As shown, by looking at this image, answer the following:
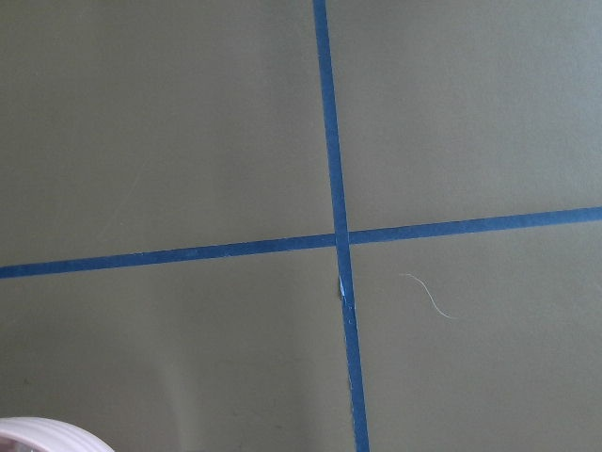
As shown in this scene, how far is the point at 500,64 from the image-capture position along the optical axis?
34.2 cm

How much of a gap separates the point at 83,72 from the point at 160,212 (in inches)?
5.39

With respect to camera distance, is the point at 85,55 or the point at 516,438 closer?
the point at 516,438

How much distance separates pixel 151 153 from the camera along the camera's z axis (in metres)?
0.36

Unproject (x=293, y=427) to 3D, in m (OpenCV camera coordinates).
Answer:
(-0.007, 0.156, 0.334)

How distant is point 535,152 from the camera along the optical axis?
13.20 inches

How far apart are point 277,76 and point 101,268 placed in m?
0.21

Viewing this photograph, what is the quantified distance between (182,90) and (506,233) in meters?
0.28

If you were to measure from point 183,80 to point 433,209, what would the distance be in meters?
0.23

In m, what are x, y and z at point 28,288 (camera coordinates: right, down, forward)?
(-0.225, 0.053, 0.357)

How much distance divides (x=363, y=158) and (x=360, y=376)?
0.17 metres

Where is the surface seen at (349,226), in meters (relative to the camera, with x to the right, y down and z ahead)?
(0.037, 0.001, 0.341)

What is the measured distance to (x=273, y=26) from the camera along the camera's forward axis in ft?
1.17

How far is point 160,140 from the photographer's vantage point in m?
0.36

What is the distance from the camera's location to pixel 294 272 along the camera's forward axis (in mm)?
342

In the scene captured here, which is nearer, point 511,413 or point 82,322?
point 511,413

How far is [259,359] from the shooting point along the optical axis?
1.113 ft

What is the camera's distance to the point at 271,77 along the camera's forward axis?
353 millimetres

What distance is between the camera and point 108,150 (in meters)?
0.36

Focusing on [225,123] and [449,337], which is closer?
[449,337]

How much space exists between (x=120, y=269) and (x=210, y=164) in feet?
0.37
